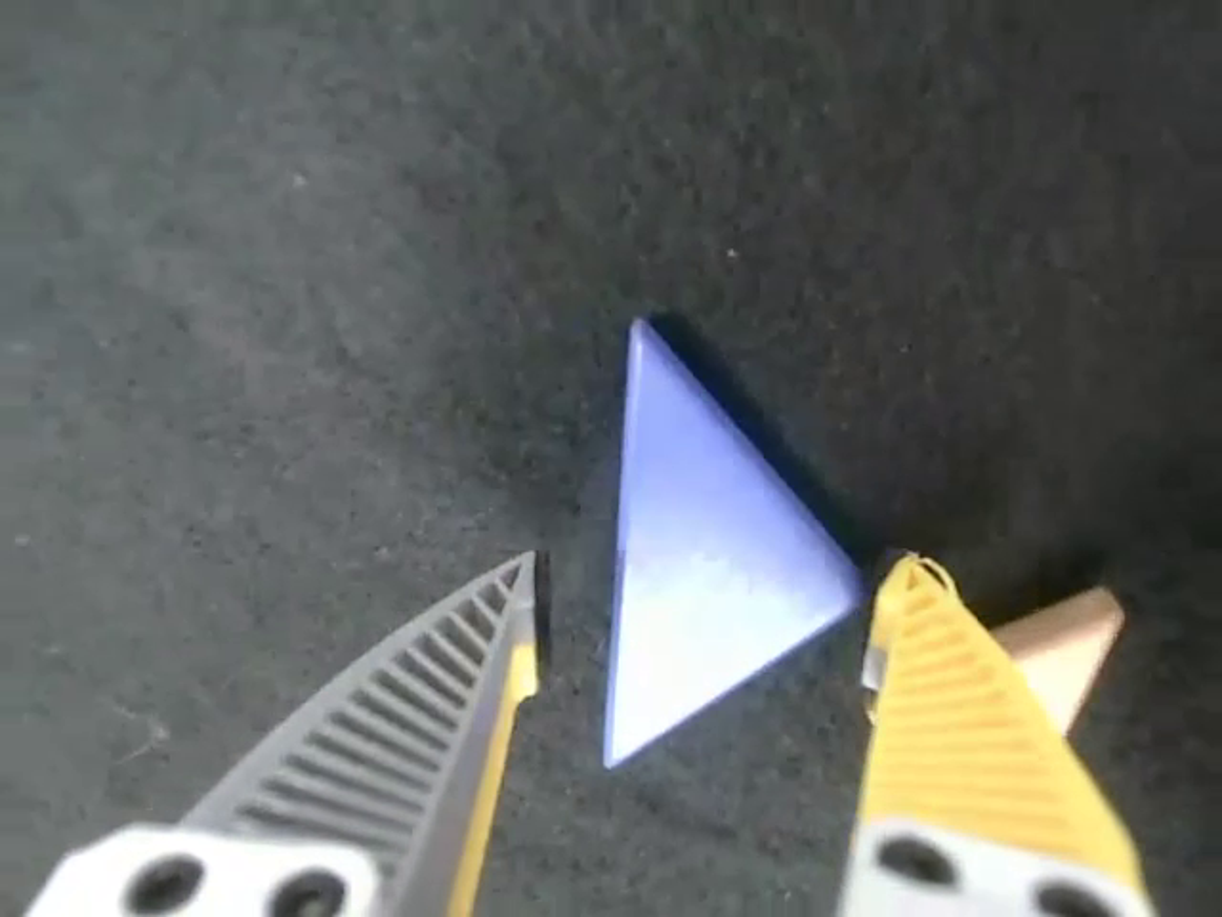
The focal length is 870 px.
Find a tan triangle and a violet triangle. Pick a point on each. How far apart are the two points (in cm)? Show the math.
Tan triangle: pixel (1070, 640), depth ~ 11.2 cm
Violet triangle: pixel (711, 545), depth ~ 11.4 cm
Difference in the image plane ~ 4.7 cm
Depth difference = 11.4 - 11.2 = 0.2 cm
Straight-line distance = sqrt(difference in the image plane**2 + depth difference**2) = sqrt(4.7**2 + 0.2**2) = 4.7 cm
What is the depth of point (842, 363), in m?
0.108
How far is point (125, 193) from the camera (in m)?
0.119
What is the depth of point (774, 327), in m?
0.108
